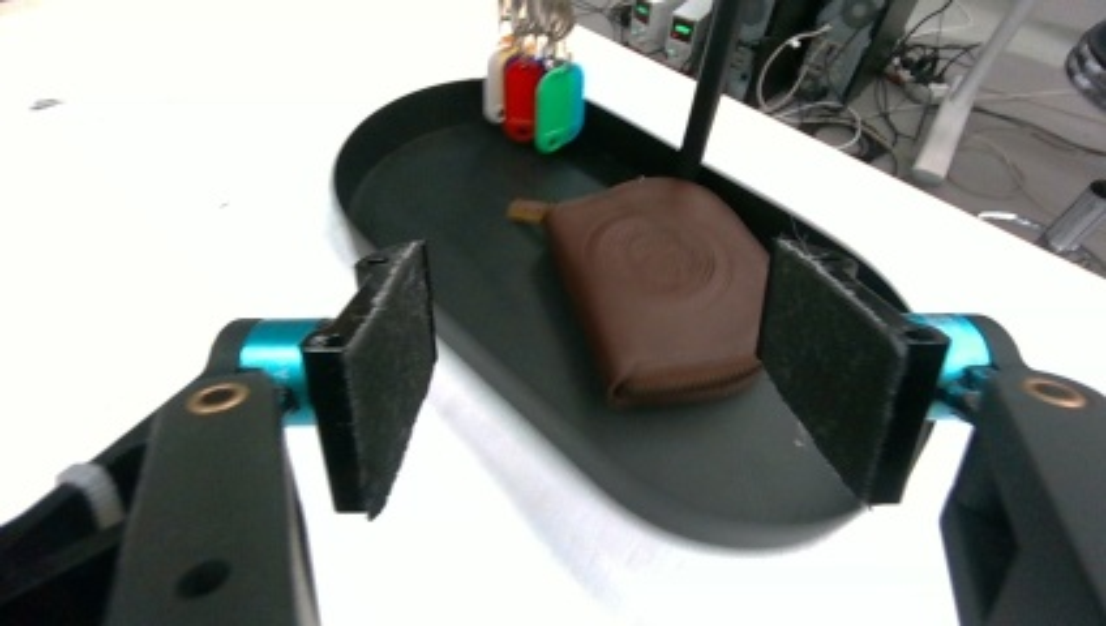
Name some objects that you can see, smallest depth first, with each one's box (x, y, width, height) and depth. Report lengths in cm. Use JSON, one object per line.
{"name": "black oval tray", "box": [334, 81, 529, 467], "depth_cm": 21.4}
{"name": "brown leather wallet", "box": [511, 177, 256, 230], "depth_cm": 23.5}
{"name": "green key tag", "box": [535, 60, 49, 94], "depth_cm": 29.3}
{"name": "red key tag", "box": [503, 55, 42, 88], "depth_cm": 29.5}

